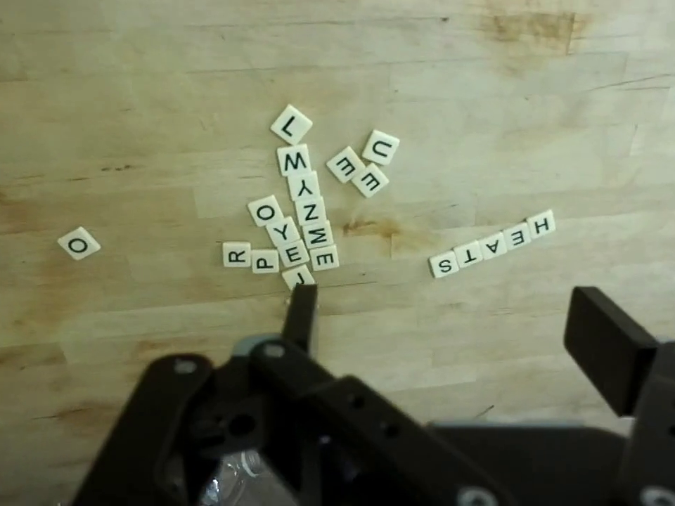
true distance point (x=413, y=290) to point (x=491, y=457):
12 inches
depth of point (x=628, y=482):
3 inches
point (x=1, y=478) depth value:
18 inches
point (x=501, y=68) distance to camera:
12 inches
camera-to-point (x=181, y=24) distance:
11 inches
Distance (point (x=628, y=482), point (x=1, y=478)):
21 inches
